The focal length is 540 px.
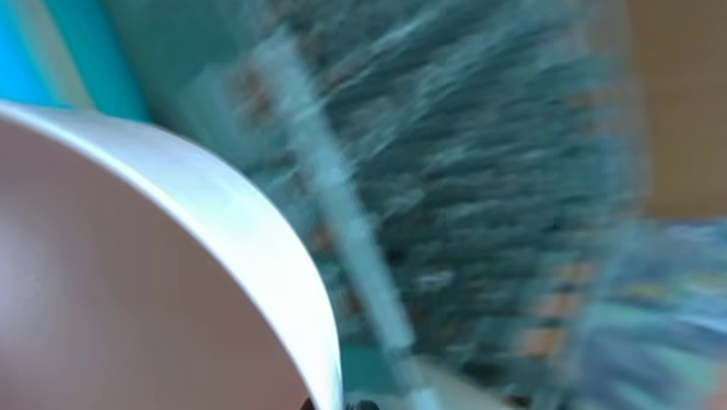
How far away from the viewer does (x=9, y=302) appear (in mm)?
121

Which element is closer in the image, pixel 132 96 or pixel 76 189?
pixel 76 189

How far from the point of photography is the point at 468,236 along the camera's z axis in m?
0.489

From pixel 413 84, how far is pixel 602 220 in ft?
0.948

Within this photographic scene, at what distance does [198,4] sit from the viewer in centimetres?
22.3

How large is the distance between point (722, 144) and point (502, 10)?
19.29 inches

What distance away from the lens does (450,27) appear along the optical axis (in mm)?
484

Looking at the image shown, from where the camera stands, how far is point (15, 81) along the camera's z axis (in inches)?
8.98

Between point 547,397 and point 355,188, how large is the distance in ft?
0.744

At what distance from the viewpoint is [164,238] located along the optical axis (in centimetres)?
11.3

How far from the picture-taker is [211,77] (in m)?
0.240

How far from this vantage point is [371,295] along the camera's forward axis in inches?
10.22

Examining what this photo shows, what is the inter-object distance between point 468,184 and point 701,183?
0.566 meters

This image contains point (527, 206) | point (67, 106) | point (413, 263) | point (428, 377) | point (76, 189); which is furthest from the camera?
point (527, 206)

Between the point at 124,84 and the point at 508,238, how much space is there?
0.383m

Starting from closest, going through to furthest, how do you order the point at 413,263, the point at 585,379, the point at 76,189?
the point at 76,189
the point at 413,263
the point at 585,379

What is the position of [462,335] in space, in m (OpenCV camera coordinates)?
(0.086, 0.114, 0.473)

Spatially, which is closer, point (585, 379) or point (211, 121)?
point (211, 121)

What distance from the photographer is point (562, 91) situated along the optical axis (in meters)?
0.603

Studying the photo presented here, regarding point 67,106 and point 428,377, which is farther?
point 428,377

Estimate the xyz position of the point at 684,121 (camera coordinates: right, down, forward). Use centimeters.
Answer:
(47.8, -12.4, 83.3)

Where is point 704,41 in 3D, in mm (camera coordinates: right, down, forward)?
(468, -224, 772)
